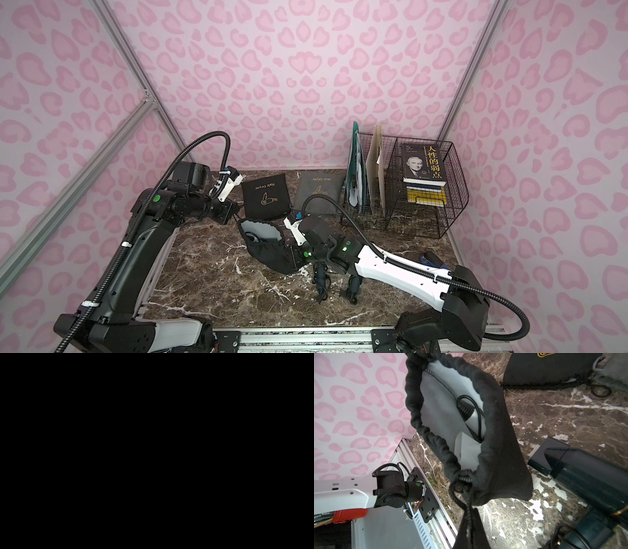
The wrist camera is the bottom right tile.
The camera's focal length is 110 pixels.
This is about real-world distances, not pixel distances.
Measured point to point, pixel x=358, y=495 and pixel x=387, y=534 are 319 millimetres apart.
Of pixel x=577, y=476 and pixel x=381, y=411, the camera is closer to pixel x=577, y=476.
Of pixel x=574, y=424 and pixel x=375, y=533, the one sitting further away is pixel x=375, y=533.
